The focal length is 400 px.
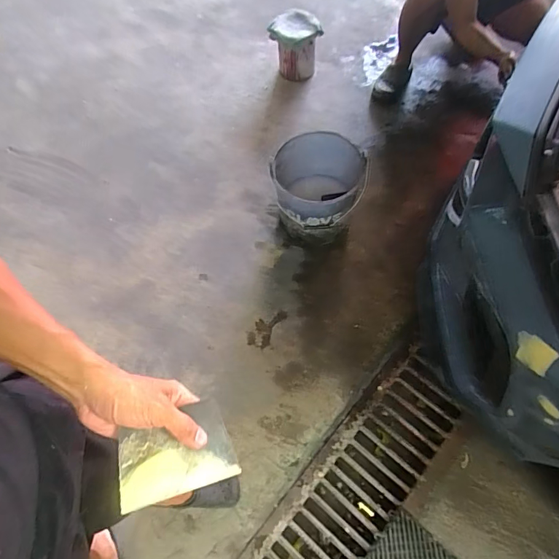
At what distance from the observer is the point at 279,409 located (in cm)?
126.4

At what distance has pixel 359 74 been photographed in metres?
1.96

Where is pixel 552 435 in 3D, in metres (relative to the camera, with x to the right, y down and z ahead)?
(0.546, 0.312, 0.800)

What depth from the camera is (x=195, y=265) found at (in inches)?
59.20

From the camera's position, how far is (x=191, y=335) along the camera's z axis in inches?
54.56

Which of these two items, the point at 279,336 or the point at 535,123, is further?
the point at 279,336

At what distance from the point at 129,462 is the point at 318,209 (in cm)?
100.4

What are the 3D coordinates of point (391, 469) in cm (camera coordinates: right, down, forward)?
(33.9, 57.4, 120.9)

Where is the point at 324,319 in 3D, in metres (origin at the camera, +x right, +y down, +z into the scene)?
(0.154, 0.137, 1.386)

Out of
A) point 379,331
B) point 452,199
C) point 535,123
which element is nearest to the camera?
point 535,123

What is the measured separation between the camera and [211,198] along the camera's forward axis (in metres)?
1.63

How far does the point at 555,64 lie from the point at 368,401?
100.8 centimetres

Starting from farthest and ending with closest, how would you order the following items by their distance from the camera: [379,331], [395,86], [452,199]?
[395,86] → [379,331] → [452,199]

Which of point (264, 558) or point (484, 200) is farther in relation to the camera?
point (264, 558)

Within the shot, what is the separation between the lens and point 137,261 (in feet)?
5.02

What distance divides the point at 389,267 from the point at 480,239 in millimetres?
616

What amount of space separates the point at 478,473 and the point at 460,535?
0.578 ft

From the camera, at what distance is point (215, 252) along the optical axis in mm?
1513

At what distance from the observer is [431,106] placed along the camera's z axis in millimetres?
1936

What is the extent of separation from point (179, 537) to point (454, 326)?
38.52 inches

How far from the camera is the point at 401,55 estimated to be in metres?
1.81

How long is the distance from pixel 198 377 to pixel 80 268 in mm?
681

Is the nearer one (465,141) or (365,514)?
(365,514)
